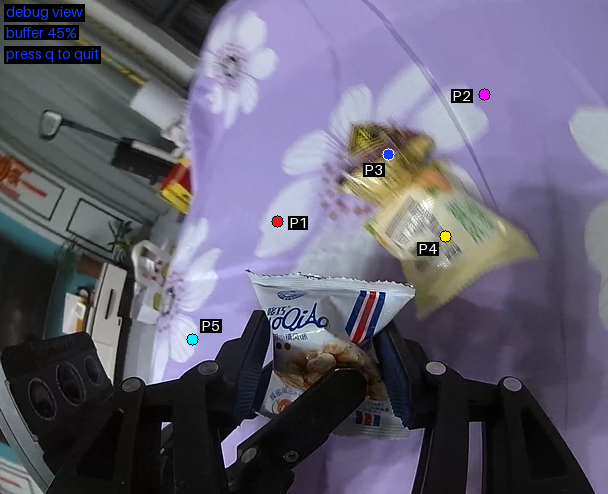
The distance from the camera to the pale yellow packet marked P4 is 14 cm.
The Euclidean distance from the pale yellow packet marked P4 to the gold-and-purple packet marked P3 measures 6 cm.
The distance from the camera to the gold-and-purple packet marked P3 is 16 cm.
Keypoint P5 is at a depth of 29 cm.
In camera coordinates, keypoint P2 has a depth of 17 cm.
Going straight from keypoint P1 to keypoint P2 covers 24 cm.
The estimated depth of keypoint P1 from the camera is 28 cm.
